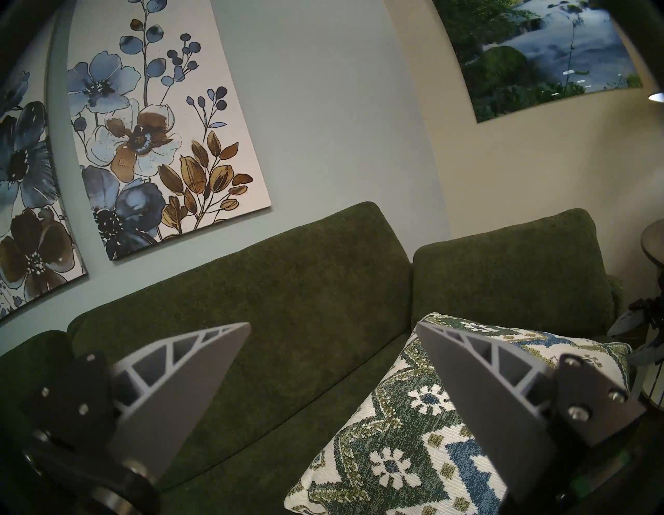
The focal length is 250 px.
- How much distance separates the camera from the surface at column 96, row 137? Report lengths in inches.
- 26.4 inches
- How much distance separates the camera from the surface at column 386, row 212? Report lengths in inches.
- 55.4 inches
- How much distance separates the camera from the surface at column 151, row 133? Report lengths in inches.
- 30.3 inches
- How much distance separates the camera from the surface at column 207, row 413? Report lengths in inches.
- 19.7 inches
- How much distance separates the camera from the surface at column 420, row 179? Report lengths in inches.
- 61.1 inches
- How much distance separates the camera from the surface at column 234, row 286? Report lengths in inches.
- 24.5 inches
